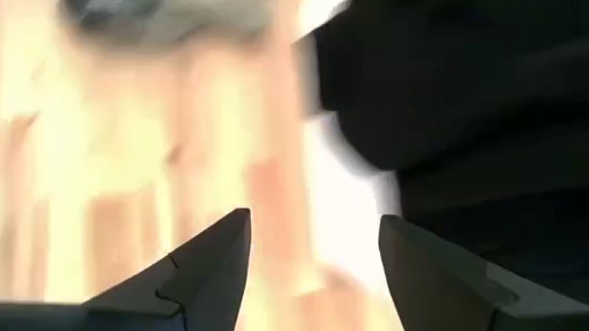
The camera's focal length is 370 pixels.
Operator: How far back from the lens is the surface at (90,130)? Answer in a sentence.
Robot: The surface at (90,130) sits about 42.4 cm away.
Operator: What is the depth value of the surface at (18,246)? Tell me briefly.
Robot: Approximately 37.9 cm.
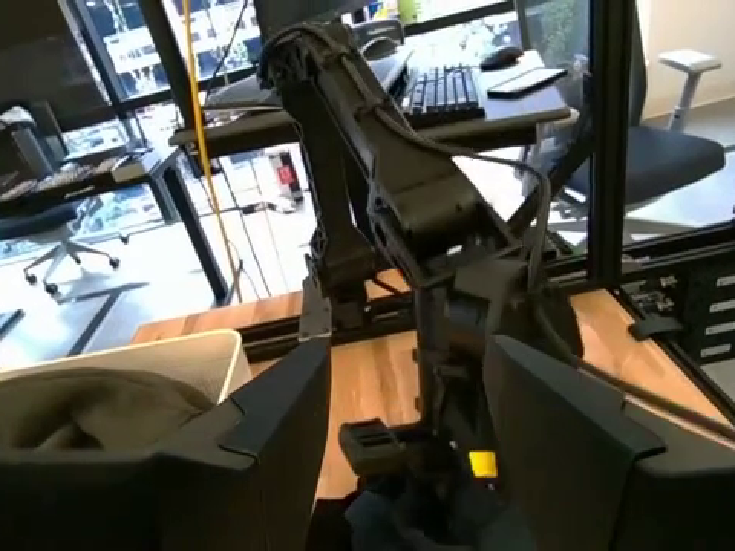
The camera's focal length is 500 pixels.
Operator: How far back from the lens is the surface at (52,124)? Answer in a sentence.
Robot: The surface at (52,124) sits about 324.1 cm away.
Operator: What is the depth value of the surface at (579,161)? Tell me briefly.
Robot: Approximately 64.3 cm.
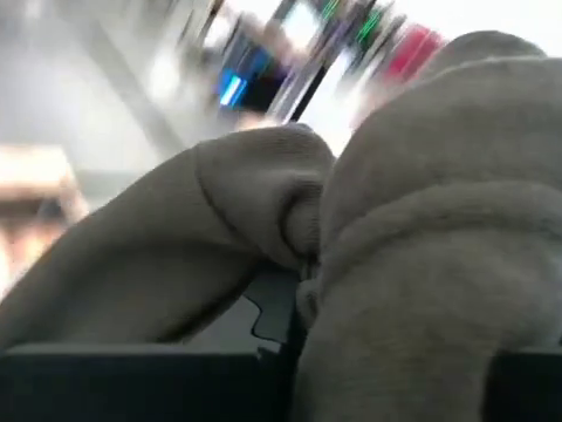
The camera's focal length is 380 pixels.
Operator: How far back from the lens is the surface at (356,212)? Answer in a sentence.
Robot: The surface at (356,212) sits about 7.7 cm away.
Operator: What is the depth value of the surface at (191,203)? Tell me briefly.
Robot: Approximately 11.1 cm.
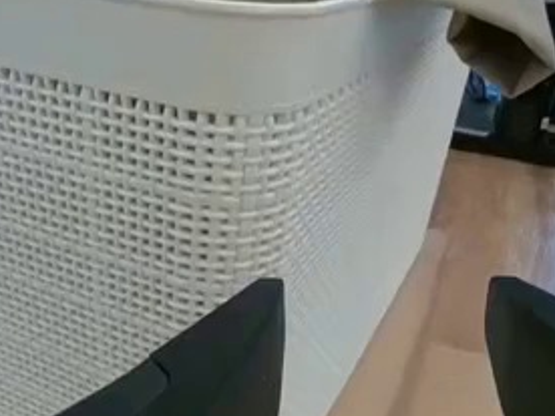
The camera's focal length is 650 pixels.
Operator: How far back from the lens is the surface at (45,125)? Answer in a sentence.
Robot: The surface at (45,125) sits about 17.9 cm away.
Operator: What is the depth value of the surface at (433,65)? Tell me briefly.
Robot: Approximately 30.0 cm.
